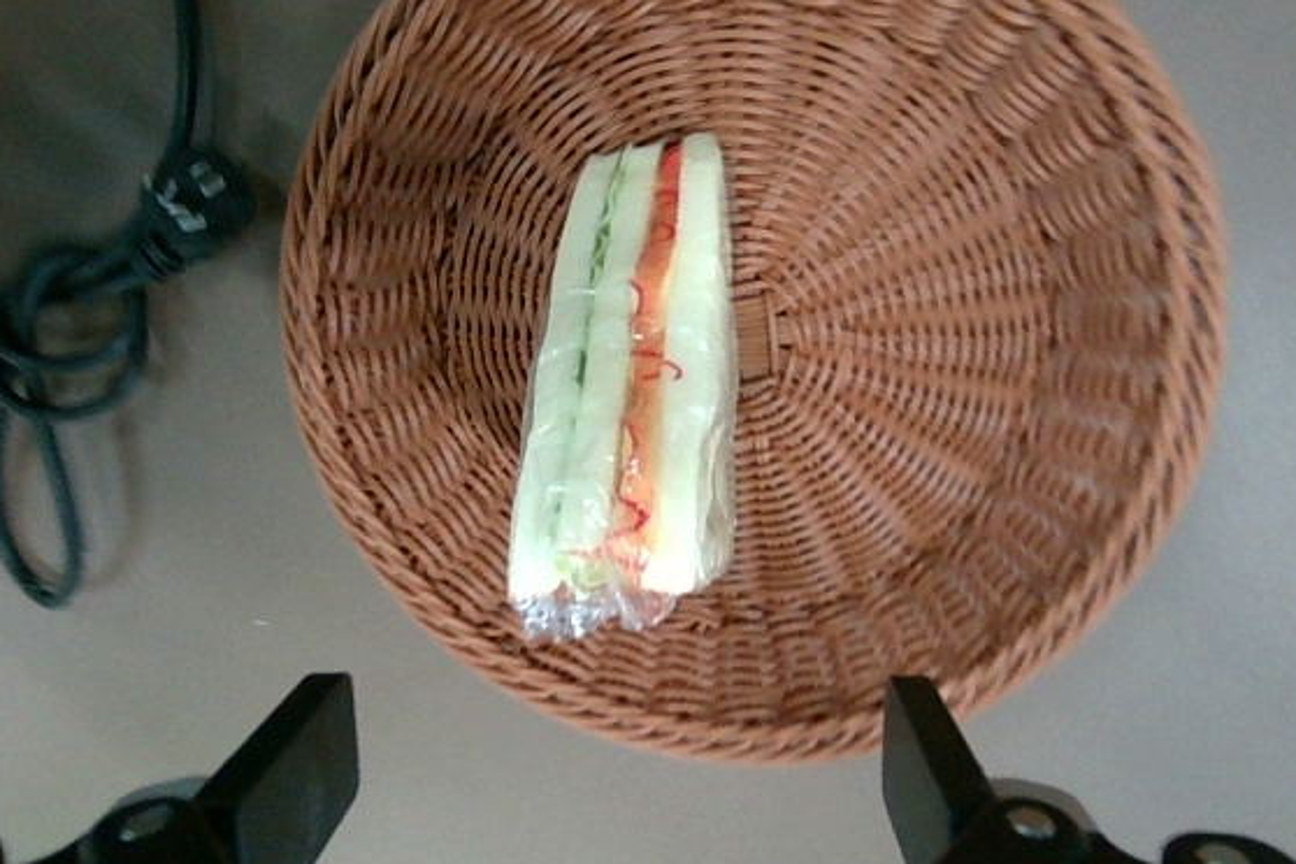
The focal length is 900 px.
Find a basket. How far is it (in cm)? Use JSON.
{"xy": [969, 296], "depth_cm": 30.9}
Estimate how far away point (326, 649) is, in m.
0.389
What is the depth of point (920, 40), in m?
0.284
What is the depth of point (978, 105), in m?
0.288
